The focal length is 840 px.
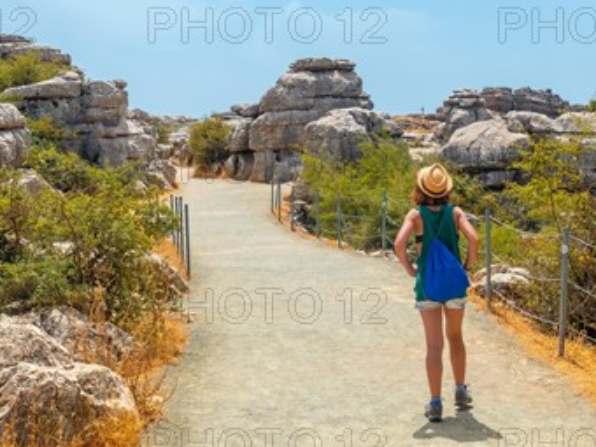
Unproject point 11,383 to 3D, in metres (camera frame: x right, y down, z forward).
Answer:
(-2.09, 1.16, 6.20)

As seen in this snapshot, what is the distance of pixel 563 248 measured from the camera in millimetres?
9501

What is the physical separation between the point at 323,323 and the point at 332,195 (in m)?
13.1

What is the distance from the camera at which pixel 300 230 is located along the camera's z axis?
2381 centimetres

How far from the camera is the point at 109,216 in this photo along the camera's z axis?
11.0 meters

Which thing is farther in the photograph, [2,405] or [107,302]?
[107,302]

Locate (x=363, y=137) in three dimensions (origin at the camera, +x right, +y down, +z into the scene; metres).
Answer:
(2.49, -3.25, 31.71)

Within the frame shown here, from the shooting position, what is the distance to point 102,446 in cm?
627

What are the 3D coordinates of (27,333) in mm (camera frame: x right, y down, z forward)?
(-2329, 950, 7307)

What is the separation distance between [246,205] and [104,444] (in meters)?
23.8

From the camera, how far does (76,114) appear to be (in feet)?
114

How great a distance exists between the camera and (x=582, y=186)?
40.5 ft

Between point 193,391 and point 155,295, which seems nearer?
point 193,391

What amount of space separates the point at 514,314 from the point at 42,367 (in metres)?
6.97

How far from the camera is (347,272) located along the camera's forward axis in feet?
50.8

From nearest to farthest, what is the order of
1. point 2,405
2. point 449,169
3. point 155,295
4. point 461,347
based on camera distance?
point 2,405, point 461,347, point 155,295, point 449,169

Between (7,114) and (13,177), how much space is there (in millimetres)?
13805

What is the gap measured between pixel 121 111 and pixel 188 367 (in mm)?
28497

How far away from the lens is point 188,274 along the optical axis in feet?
53.0

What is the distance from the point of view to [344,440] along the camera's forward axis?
6810 mm

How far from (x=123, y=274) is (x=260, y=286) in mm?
4061

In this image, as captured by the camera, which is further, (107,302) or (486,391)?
(107,302)

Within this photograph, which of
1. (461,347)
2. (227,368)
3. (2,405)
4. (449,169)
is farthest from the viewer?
(449,169)
